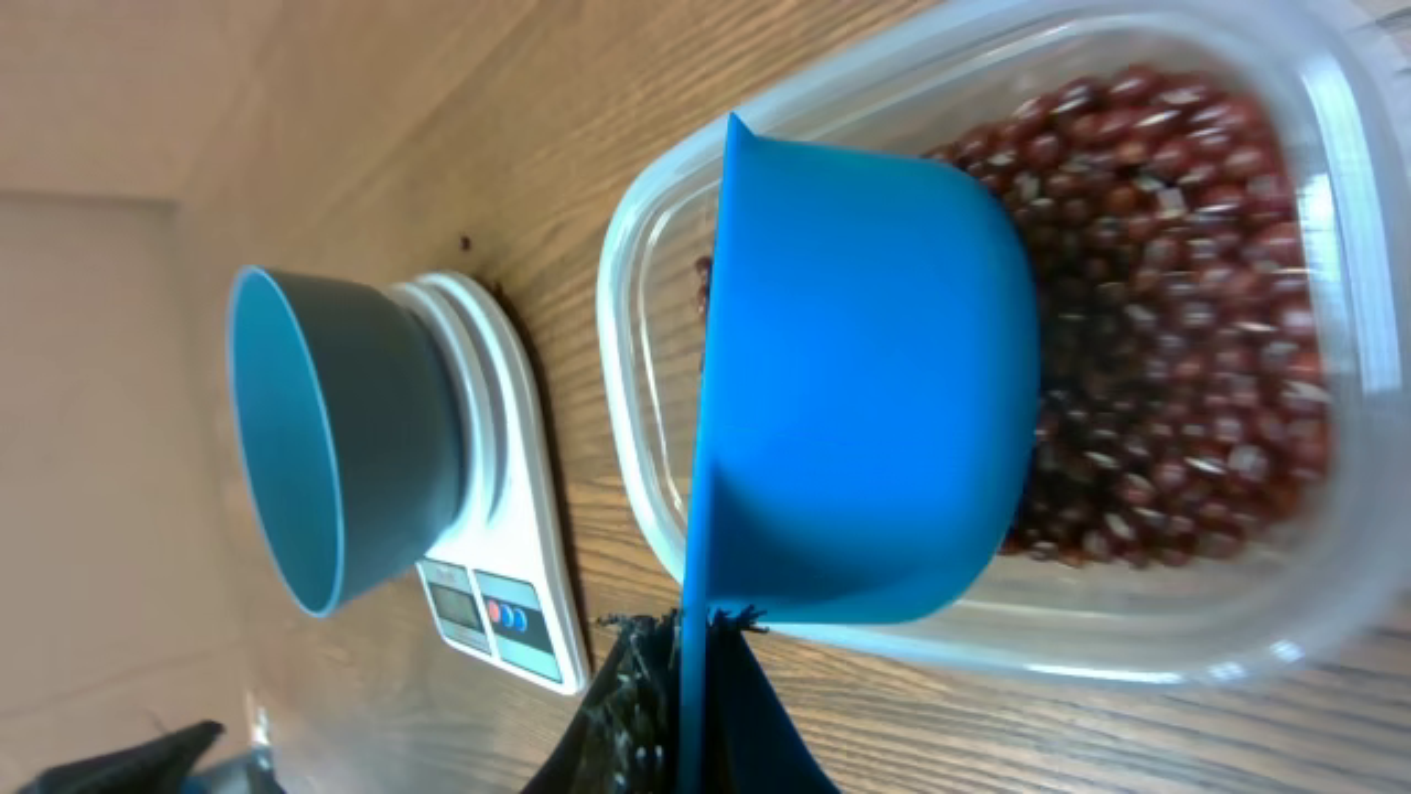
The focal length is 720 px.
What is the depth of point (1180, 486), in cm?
12.7
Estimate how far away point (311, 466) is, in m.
0.407
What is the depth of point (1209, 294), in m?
0.123
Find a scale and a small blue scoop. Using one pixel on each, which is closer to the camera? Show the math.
Scale: at (492, 570), depth ≈ 37.5 cm
Small blue scoop: at (869, 382), depth ≈ 10.0 cm
Compare the depths: 10.0 < 37.5
Closer to the camera: small blue scoop
